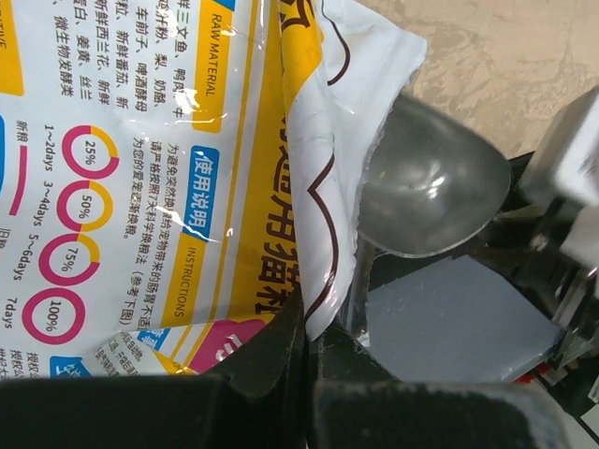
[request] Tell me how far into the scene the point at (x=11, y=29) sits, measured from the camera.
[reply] Roughly 153 mm from the viewpoint.
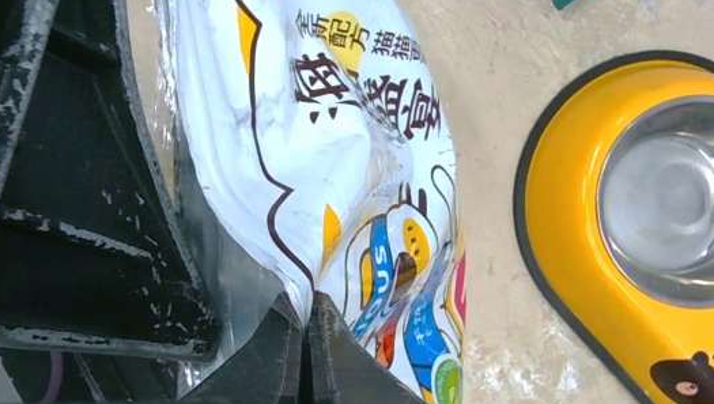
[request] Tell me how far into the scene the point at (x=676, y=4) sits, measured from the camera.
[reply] Roughly 452 mm from the viewpoint.
